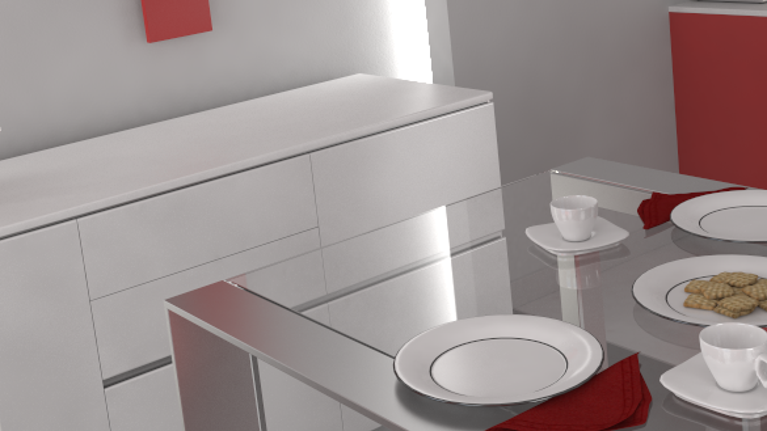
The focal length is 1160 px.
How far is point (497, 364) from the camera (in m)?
1.196
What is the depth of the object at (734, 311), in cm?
127.2
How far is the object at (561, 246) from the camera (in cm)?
155.2
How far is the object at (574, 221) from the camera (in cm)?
155.4
